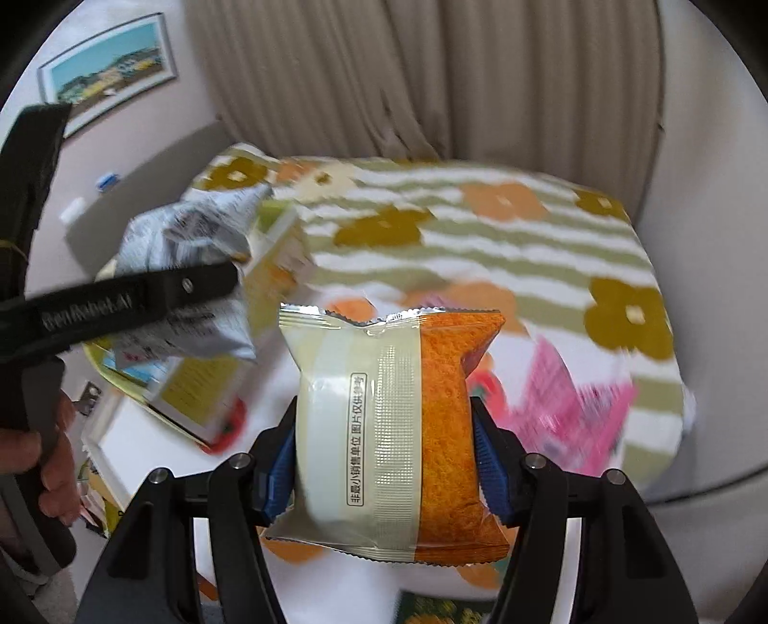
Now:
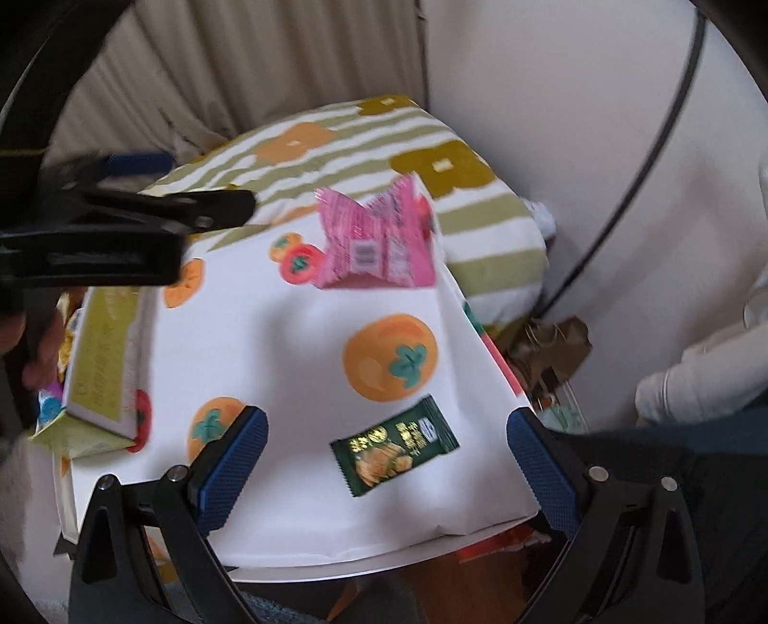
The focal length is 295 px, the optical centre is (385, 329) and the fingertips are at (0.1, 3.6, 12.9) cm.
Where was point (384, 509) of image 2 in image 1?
out of view
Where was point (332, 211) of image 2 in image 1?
[547, 381]
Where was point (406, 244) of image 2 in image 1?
[588, 455]
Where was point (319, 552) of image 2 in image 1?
out of view
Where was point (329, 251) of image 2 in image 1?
[516, 415]
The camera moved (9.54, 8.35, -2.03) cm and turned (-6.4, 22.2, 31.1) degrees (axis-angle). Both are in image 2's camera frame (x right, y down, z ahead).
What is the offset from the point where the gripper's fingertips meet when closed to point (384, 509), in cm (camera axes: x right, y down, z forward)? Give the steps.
Same point in image 1: out of view, so can't triangulate
Depth by eye ≈ 19.9 cm
Right of the camera ≈ -0.1 cm
Down from the camera ≈ 14.0 cm
From the fingertips = (right, down, depth) - fingertips = (-0.1, 14.0, 19.9) - (0.1, 3.6, 12.9) = (-0.2, 10.4, 7.0) cm
Between the fingers? no
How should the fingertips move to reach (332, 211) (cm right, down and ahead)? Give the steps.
Same point in image 1: (547, 381)
Lens distortion: too large to triangulate
Depth by eye ≈ 27.0 cm
Right of the camera ≈ -5.2 cm
Down from the camera ≈ -11.5 cm
From the fingertips = (right, down, depth) - fingertips = (-5.2, -11.5, 27.0) - (0.1, 3.6, 12.9) = (-5.3, -15.1, 14.1) cm
Between the fingers? no
